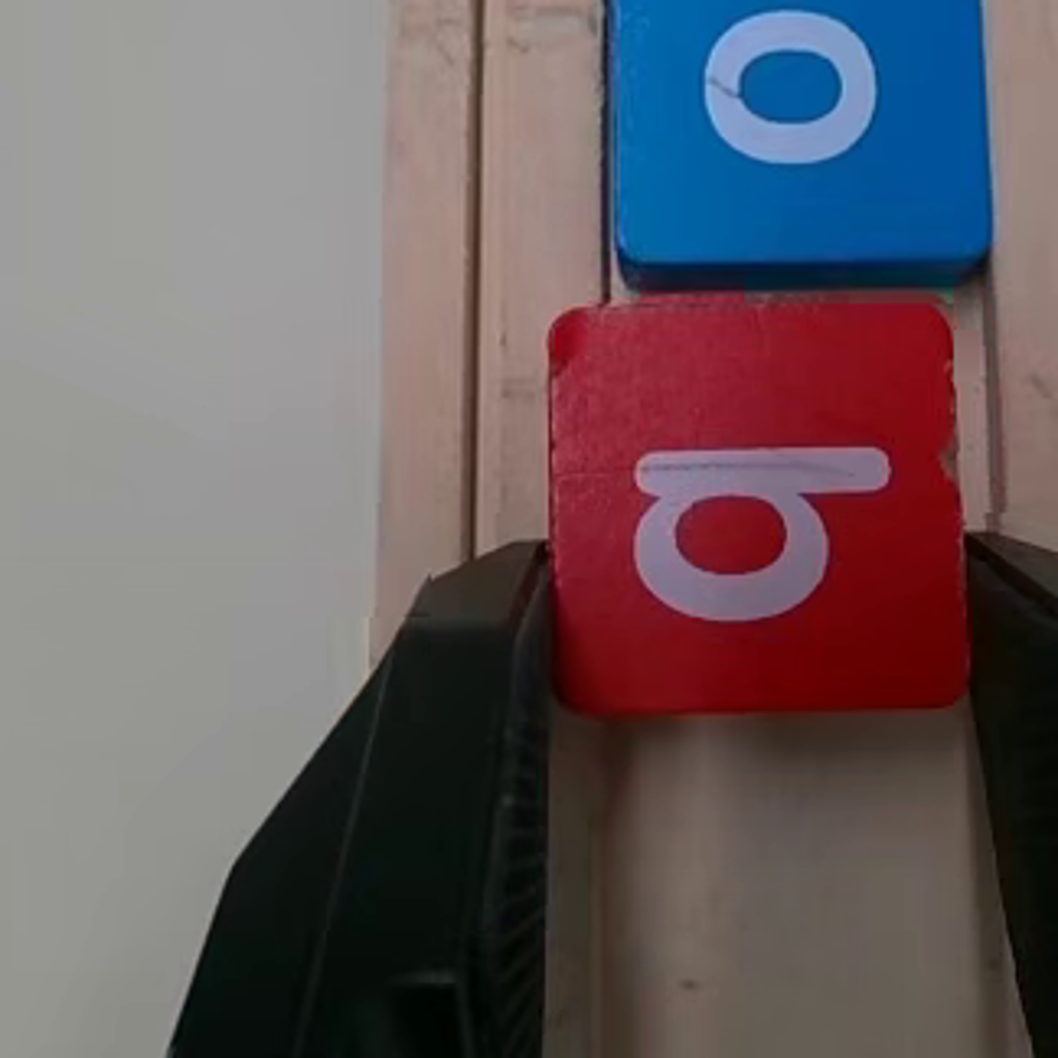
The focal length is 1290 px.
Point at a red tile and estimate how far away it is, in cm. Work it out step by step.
Position in the image: (759, 550)
Opposite edges: (753, 303), (761, 708)
Size in pixels = sqrt((761 - 753)^2 + (708 - 303)^2) = 405 px
Actual size ≈ 2.8 cm
Distance = focal length * actual size / size in pixels = 1290 * 2.8 / 405 = 8.9 cm
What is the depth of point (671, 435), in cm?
9.0
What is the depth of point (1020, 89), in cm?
10.8
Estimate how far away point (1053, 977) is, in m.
0.082
